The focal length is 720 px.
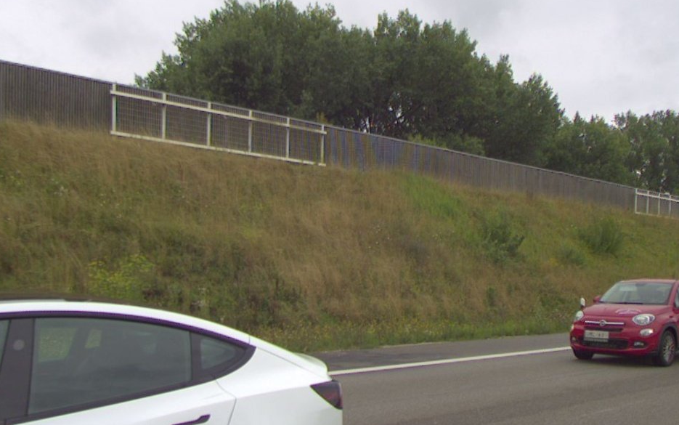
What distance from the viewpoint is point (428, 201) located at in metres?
34.2

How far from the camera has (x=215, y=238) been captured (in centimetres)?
2214

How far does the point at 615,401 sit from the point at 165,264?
1416cm

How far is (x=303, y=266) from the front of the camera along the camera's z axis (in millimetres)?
22807

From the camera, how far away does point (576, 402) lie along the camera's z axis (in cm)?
900

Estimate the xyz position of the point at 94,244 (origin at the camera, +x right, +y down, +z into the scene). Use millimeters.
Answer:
(-6780, 837, 19589)

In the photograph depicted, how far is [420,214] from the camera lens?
106 ft

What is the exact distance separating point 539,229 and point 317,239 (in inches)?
674

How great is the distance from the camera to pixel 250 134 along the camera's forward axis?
1198 inches

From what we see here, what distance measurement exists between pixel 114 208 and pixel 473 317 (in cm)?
1243

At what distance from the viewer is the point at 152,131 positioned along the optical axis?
89.2 ft

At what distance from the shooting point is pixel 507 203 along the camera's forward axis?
38.8 m

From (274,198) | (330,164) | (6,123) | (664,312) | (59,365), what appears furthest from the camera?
(330,164)

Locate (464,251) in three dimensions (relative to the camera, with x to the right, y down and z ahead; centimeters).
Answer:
(528, 160, 3096)

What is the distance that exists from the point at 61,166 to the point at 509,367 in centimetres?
1539

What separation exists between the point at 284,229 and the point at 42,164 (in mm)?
8138

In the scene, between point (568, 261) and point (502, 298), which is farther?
point (568, 261)

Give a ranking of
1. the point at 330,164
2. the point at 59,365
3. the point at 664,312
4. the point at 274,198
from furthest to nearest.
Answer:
the point at 330,164, the point at 274,198, the point at 664,312, the point at 59,365

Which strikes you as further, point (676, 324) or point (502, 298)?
point (502, 298)

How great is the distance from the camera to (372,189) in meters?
32.1

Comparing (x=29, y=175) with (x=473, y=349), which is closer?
(x=473, y=349)

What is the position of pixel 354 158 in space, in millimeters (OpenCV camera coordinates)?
(672, -2430, 34940)

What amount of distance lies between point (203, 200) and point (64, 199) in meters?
5.18
